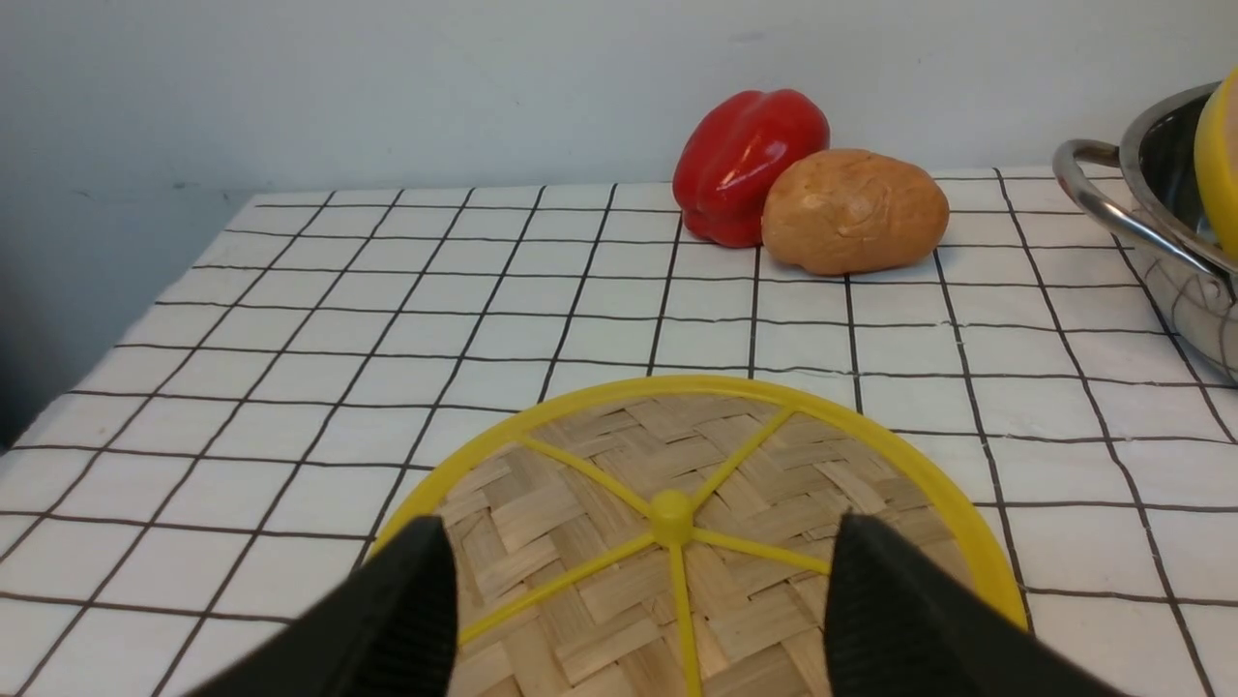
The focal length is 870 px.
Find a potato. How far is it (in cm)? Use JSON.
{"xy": [851, 207], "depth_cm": 42.5}
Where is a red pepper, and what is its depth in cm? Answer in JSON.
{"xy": [745, 160], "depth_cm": 45.7}
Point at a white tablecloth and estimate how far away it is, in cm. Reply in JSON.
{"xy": [319, 319], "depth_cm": 46.7}
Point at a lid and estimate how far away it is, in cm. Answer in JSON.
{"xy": [735, 455], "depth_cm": 31.9}
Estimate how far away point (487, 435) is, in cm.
35.7
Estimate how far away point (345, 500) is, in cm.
35.6
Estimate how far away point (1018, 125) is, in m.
0.530
